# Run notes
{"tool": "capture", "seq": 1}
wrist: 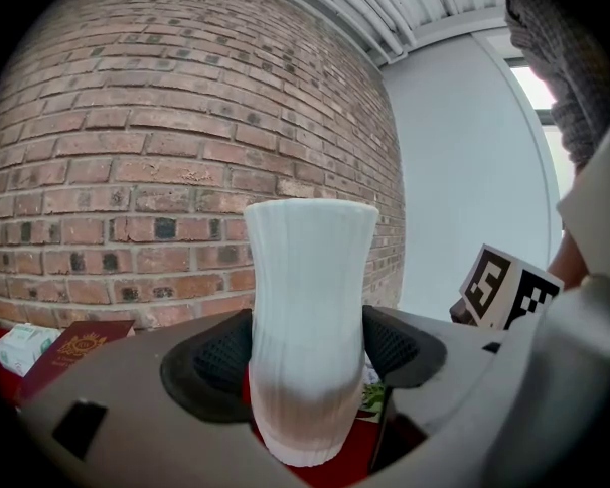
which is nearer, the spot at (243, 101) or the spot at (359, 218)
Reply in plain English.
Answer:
Comparing the spot at (243, 101) and the spot at (359, 218), the smaller distance from the camera belongs to the spot at (359, 218).
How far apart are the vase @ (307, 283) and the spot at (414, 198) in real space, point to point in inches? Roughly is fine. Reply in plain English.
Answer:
Straight-line distance, the vase @ (307, 283) to the spot at (414, 198): 50 in.
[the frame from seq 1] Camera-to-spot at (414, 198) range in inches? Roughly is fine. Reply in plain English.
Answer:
The z-distance from the camera to the spot at (414, 198) is 38 in.
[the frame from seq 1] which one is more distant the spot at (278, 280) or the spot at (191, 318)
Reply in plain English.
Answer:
Given the spot at (278, 280) and the spot at (191, 318), the farther one from the lens is the spot at (191, 318).
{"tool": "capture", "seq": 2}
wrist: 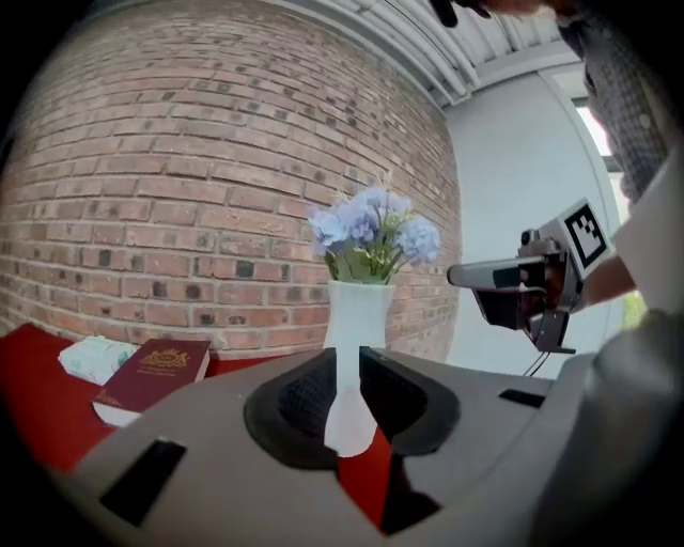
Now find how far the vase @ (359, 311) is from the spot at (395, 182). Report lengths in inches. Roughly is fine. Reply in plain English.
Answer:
The direct distance between the spot at (395, 182) and the vase @ (359, 311) works out to 26 in.
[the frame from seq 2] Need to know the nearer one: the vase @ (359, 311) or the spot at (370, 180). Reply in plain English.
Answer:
Between the vase @ (359, 311) and the spot at (370, 180), the lens is nearest to the vase @ (359, 311).
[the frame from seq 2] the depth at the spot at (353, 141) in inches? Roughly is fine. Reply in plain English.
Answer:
The camera sees the spot at (353, 141) at a depth of 19 in.
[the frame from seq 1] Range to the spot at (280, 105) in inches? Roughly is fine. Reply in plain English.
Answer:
Seen from the camera, the spot at (280, 105) lies at a depth of 14 in.
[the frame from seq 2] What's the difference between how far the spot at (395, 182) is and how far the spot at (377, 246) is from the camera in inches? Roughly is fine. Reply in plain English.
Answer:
Compared with the spot at (377, 246), the spot at (395, 182) is farther from the lens by 19 in.
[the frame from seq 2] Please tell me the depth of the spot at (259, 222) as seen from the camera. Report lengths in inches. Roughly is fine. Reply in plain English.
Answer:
Seen from the camera, the spot at (259, 222) lies at a depth of 14 in.
